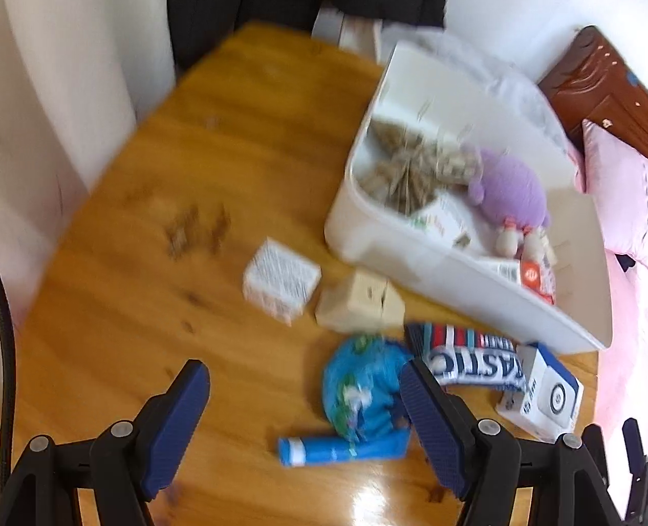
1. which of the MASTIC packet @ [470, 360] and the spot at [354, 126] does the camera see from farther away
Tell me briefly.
Probably the spot at [354, 126].
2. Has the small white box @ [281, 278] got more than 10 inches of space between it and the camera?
No.
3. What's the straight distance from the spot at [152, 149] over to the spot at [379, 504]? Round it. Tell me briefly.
About 14 inches.
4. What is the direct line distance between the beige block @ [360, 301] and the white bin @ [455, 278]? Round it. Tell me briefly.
roughly 3 inches
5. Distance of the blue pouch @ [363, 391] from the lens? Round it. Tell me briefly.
7 inches or so.
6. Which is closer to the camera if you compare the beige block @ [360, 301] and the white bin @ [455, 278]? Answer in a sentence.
It looks like the beige block is nearer.
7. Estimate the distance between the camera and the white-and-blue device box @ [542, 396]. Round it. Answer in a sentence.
It's roughly 9 inches from the lens.
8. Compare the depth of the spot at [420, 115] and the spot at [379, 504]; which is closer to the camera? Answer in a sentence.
The spot at [379, 504] sits closer.
